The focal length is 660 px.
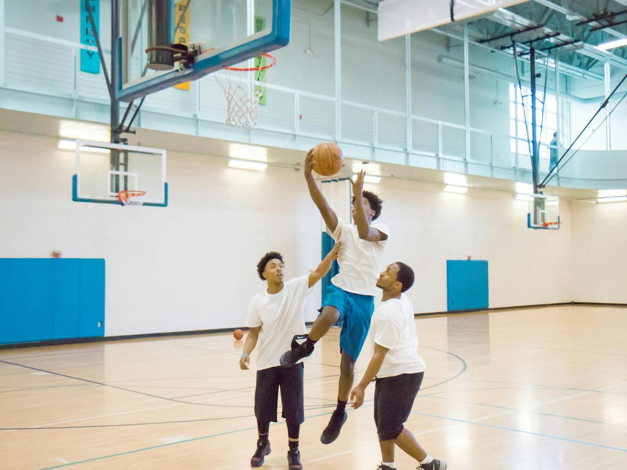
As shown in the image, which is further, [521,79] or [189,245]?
[521,79]

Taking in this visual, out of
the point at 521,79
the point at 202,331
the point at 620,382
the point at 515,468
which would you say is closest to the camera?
the point at 515,468

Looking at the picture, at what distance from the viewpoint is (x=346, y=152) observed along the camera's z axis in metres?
13.7

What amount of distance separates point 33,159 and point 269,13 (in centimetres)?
748

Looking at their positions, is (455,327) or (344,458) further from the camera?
(455,327)

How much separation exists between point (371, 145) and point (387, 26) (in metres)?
2.57

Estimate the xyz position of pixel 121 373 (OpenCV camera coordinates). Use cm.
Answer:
(-243, 175, 833)

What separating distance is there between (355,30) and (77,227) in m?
8.35

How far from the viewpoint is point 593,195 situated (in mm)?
21534

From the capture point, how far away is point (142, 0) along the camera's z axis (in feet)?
23.0

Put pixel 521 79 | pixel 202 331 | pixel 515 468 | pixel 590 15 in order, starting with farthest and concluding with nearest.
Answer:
pixel 521 79, pixel 590 15, pixel 202 331, pixel 515 468

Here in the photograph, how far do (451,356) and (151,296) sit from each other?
6037 mm

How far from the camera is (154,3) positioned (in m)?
6.25

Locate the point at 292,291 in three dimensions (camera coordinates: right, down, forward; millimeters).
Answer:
(-144, 381, 4467)

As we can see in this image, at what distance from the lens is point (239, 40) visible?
19.0ft

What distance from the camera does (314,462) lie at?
14.3ft

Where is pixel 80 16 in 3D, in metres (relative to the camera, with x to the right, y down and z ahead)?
(-4.10, -3.85, 11.63)

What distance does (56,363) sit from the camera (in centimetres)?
940

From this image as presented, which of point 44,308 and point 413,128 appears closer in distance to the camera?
point 44,308

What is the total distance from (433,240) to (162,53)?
13.0 metres

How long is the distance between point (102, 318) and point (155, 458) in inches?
318

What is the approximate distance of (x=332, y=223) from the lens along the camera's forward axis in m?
4.57

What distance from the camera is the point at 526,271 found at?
69.1 ft
